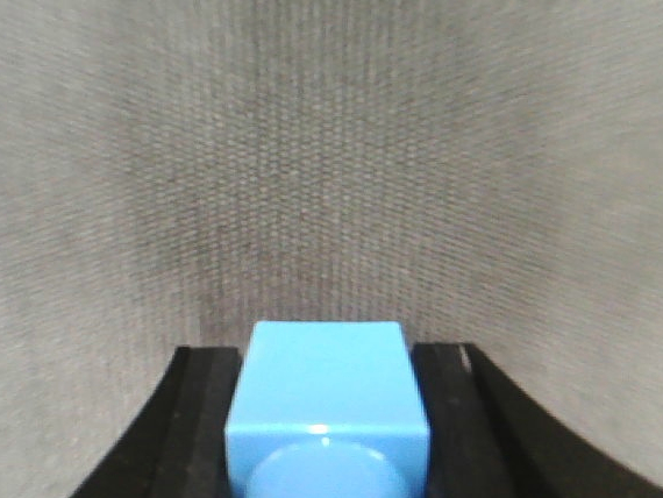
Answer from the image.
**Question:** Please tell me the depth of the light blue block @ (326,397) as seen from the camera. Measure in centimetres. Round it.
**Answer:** The light blue block @ (326,397) lies at roughly 9 centimetres from the camera.

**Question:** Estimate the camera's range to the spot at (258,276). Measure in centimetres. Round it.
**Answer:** From the viewpoint of this photo, the spot at (258,276) is 14 centimetres away.

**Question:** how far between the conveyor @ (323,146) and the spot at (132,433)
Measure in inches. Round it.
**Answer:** The distance separating the conveyor @ (323,146) and the spot at (132,433) is roughly 3 inches.

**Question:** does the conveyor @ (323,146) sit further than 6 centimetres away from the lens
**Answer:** yes

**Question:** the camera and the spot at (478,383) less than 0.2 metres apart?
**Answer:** yes

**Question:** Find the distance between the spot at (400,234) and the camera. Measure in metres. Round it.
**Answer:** From where the picture was taken, the spot at (400,234) is about 0.14 metres away.

